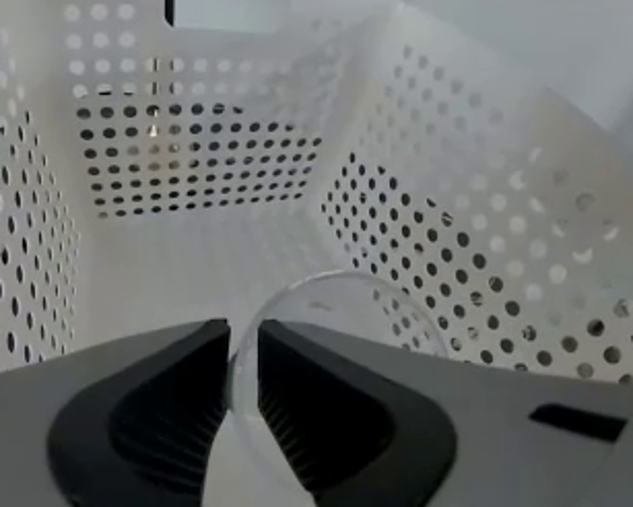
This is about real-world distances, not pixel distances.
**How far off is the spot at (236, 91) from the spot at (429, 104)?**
13.3 cm

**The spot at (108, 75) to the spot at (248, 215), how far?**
17.7 cm

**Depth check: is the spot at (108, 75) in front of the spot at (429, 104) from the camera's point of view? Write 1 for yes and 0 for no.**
1

